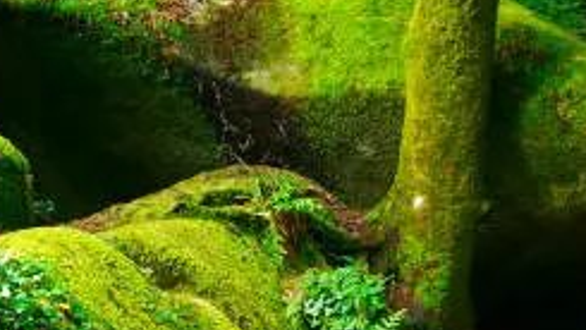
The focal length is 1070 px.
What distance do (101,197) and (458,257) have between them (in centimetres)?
343

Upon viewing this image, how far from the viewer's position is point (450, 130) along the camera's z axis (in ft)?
26.1

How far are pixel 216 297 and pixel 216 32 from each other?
152 inches

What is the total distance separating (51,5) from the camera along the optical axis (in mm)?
9441

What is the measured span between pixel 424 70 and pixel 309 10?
6.32 ft

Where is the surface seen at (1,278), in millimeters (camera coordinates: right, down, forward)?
(-1148, 447, 4123)

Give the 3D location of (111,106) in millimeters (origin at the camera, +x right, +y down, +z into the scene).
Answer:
(-1633, -529, 9561)

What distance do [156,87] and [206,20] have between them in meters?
0.79

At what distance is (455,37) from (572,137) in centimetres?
153

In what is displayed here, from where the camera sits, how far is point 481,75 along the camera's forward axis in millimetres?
7981

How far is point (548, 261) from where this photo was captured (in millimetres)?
9334

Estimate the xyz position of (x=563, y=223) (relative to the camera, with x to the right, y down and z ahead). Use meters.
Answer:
(2.16, 0.48, 8.98)

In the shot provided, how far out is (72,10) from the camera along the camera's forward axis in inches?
371

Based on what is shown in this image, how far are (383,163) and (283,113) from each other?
0.97m

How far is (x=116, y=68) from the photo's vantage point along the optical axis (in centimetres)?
947

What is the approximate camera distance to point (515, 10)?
9764 mm

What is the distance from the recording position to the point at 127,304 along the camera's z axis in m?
4.97

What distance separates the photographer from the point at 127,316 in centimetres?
485
